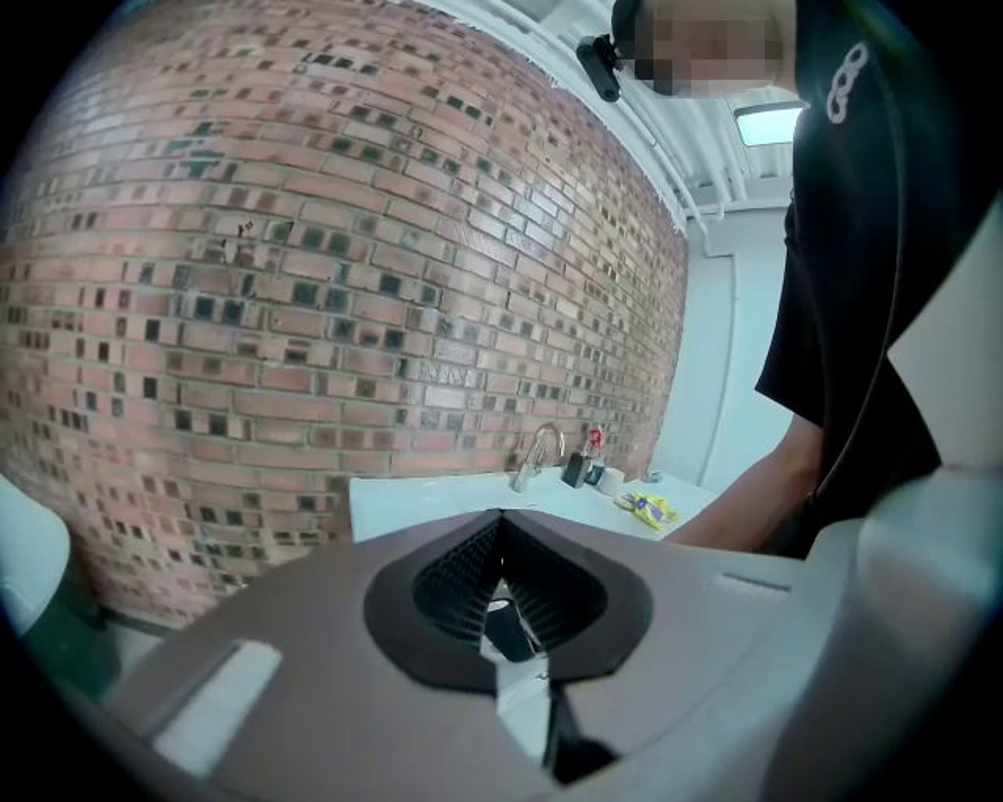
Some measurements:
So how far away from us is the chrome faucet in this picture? 74.0 cm.
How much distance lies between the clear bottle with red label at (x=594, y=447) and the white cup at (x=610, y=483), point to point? 16.3 cm.
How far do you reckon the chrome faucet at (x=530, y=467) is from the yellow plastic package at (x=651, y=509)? 46.0 cm.
